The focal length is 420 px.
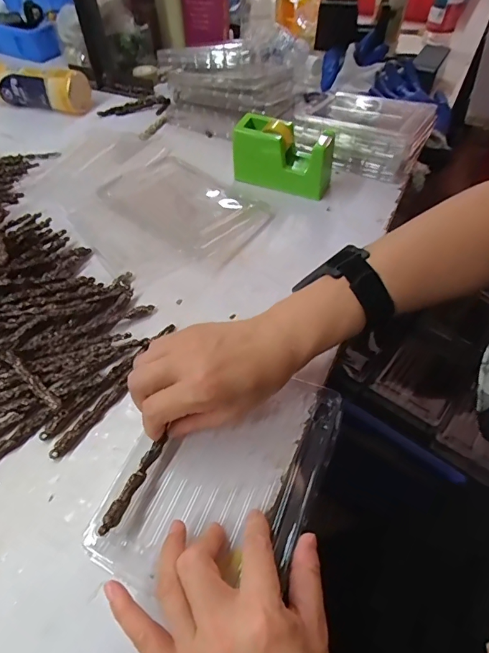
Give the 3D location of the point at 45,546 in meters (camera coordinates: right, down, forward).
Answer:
(-0.144, 0.159, 0.305)

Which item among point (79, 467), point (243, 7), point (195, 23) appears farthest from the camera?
point (243, 7)

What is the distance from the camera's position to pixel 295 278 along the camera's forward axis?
1.570 feet

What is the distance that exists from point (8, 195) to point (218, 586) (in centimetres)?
55.9

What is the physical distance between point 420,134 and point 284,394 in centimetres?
48.5

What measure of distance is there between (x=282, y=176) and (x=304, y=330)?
12.64 inches

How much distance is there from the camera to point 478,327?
82.1 cm

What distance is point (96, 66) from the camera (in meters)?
0.772

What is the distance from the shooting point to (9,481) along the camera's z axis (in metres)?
0.336

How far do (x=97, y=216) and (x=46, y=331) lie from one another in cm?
17.9

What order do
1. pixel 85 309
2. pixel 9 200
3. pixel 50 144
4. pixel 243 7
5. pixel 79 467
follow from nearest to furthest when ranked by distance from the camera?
pixel 79 467
pixel 85 309
pixel 9 200
pixel 50 144
pixel 243 7

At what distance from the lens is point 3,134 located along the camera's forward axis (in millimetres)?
700

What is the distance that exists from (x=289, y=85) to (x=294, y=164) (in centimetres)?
24.8

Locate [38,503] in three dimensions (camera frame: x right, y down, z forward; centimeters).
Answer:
(-15.8, 13.6, 32.5)

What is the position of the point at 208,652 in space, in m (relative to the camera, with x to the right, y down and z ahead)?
(-0.020, 0.179, 0.231)

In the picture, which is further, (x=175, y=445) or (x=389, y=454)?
(x=389, y=454)

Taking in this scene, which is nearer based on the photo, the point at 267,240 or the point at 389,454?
the point at 267,240

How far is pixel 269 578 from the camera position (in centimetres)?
25.2

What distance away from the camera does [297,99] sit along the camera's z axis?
74.2 centimetres

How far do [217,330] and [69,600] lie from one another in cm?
20.9

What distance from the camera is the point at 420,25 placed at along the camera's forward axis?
1.003 meters

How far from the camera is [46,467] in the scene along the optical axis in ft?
1.123

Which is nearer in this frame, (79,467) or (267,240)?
(79,467)
